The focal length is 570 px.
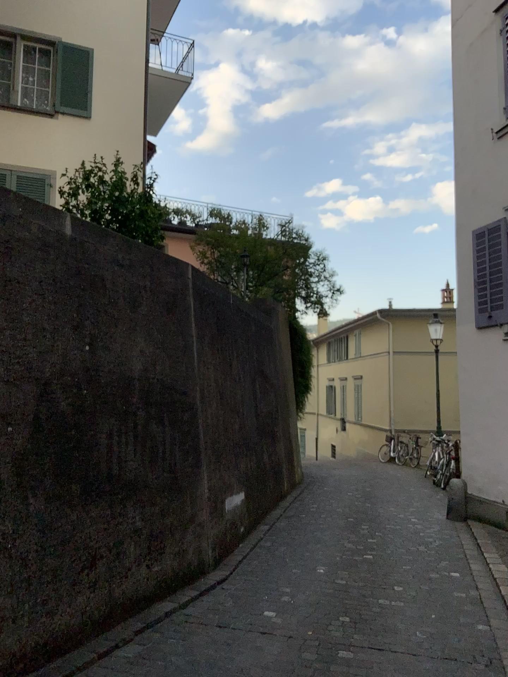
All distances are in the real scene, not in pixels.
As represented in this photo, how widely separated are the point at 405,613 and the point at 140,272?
322 centimetres

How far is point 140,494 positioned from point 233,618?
108cm

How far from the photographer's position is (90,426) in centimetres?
371

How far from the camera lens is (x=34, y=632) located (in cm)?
304

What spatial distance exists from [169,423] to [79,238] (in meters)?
1.67

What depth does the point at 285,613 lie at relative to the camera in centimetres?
403

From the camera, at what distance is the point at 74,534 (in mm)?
3439

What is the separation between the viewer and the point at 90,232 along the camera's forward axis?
399cm

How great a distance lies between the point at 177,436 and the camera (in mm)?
4762

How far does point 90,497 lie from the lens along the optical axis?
11.9 feet

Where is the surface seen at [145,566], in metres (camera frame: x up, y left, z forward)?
(-1.66, 0.79, 4.10)

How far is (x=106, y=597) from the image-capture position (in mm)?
3643

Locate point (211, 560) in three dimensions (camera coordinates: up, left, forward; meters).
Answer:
(-1.97, 0.38, 4.98)

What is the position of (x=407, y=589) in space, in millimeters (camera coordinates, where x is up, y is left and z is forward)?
(-2057, -1237, 4613)

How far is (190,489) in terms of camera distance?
4852 millimetres
